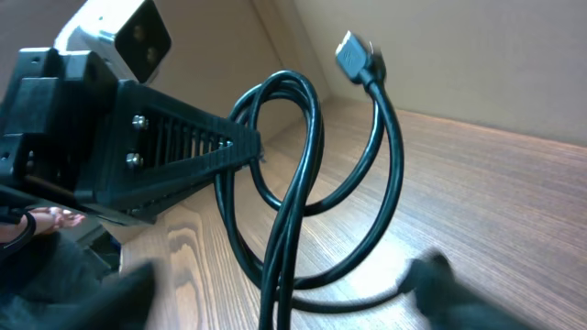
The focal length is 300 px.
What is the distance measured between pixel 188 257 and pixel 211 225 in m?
0.089

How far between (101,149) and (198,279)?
0.510 metres

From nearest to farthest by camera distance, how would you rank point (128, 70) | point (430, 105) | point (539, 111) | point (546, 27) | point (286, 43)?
point (128, 70) → point (546, 27) → point (539, 111) → point (430, 105) → point (286, 43)

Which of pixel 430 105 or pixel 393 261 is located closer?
pixel 393 261

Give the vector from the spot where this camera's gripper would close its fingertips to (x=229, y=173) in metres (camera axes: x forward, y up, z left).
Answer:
(0.065, 0.030, 0.032)

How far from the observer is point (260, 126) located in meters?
0.918

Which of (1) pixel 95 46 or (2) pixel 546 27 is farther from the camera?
(2) pixel 546 27

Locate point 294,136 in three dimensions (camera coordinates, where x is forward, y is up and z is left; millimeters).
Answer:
(876, 84, -13)

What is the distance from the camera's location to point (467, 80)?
526 millimetres

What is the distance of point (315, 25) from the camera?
812 millimetres

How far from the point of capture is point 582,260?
0.321 meters

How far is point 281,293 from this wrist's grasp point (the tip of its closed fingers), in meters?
0.035

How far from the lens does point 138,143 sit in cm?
14.6

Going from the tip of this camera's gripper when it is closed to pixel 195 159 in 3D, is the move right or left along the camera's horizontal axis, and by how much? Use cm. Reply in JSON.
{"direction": "left", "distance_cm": 4.8}

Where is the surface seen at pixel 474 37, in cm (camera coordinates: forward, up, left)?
(46.6, 20.2, -29.2)

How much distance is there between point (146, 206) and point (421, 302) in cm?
13.6

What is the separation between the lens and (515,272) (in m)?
0.342

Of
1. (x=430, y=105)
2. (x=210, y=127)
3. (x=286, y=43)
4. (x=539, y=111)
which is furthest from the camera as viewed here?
(x=286, y=43)

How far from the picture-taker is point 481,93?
1.708ft

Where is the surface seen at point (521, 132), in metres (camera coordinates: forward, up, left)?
(0.502, 0.055, -0.394)

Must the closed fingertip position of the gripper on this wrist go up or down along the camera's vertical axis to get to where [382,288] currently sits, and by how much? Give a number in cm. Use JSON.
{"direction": "down", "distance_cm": 13.2}

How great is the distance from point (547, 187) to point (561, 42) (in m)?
0.190

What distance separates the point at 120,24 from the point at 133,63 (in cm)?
2.3

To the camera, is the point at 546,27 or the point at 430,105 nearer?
the point at 546,27

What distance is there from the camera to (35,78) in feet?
0.411

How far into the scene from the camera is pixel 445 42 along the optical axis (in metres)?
0.517

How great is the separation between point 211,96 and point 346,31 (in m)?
0.395
